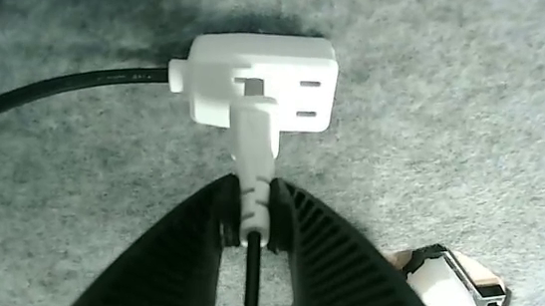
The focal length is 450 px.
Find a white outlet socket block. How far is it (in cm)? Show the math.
Position in the image: (297, 68)
Edge pixels: (170, 76), (335, 86)
Span in pixels = sqrt((335 - 170)**2 + (86 - 76)**2) = 165 px
Actual span ~ 5.6 cm
Depth = focal length * actual span / span in pixels = 450 * 5.6 / 165 = 15.3 cm
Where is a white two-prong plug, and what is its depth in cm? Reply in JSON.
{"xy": [260, 87], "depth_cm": 14.7}
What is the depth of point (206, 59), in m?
0.146
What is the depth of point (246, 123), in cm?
13.0
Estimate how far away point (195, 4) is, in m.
0.148
